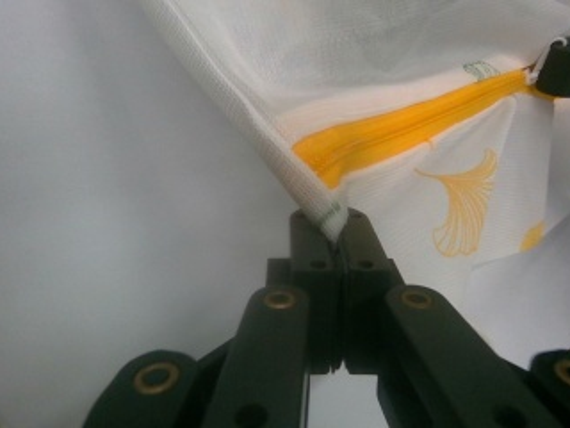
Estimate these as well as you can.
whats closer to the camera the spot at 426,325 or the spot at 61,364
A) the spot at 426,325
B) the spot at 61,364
A
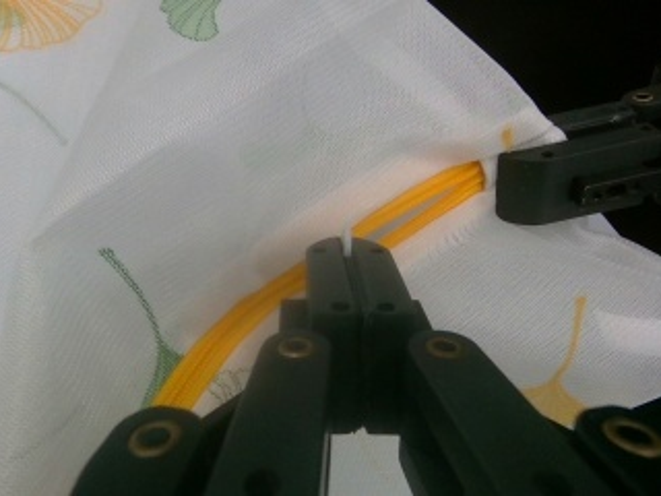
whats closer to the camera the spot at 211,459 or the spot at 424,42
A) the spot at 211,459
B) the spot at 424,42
A
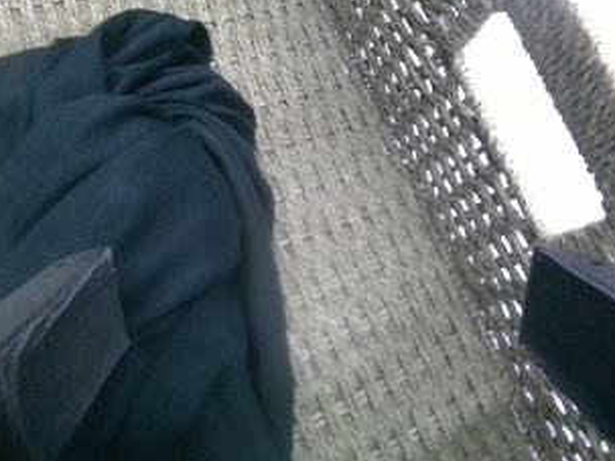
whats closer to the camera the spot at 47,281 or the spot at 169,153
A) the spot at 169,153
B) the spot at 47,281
B
